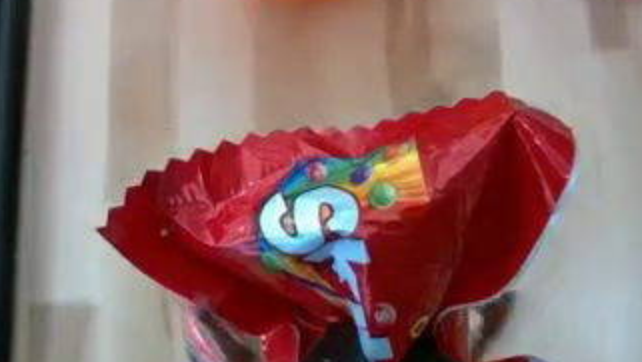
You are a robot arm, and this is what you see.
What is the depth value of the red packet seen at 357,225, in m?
0.086 m

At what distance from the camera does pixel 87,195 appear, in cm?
36.5 cm

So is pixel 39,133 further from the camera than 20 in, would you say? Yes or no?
no

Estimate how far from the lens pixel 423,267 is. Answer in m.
0.087 m

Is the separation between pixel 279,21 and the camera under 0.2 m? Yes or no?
no

